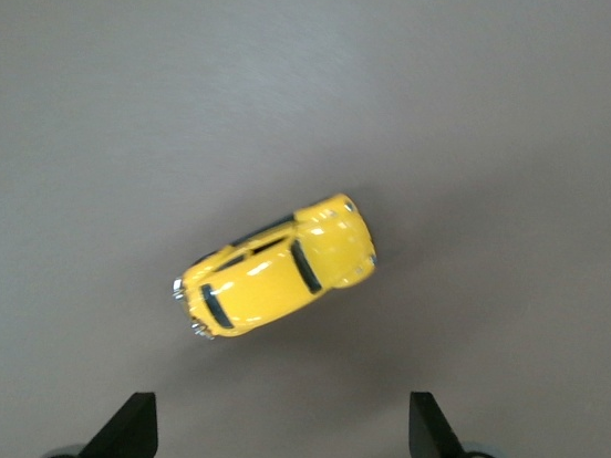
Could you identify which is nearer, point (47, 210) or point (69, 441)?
point (47, 210)

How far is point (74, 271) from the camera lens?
238mm

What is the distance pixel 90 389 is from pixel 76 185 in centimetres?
12.0

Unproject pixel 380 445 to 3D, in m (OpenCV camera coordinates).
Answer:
(0.047, 0.136, 0.265)

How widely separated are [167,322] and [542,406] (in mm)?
237

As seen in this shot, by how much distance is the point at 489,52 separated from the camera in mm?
225

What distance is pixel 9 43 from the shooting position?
216 millimetres

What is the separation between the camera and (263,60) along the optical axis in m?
0.222

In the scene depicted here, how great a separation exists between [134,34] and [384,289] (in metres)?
0.189

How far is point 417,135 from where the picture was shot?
232 millimetres

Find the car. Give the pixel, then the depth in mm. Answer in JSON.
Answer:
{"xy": [277, 280], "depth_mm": 214}

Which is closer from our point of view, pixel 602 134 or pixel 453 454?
pixel 453 454

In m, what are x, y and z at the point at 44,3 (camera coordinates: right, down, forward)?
(-0.128, -0.111, 0.213)

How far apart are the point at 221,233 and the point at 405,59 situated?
0.443ft

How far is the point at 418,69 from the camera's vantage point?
0.226 metres

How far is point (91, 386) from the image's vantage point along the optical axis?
0.821 ft

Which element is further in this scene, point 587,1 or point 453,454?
point 587,1

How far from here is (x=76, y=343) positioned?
24.5 cm
